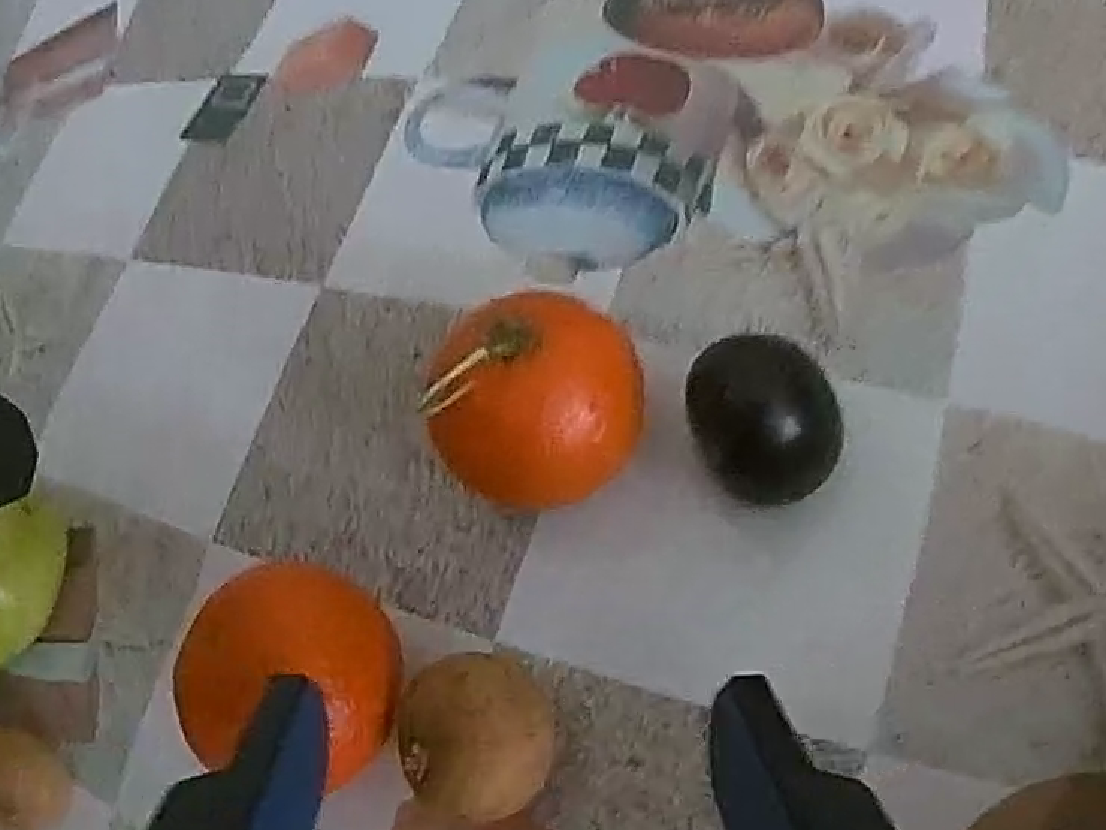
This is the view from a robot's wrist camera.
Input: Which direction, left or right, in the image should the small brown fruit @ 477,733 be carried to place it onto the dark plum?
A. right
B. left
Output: A
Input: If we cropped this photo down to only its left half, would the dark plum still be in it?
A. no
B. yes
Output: A
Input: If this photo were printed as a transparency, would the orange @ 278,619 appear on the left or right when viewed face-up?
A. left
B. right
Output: A
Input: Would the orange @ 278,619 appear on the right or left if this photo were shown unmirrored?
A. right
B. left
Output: B
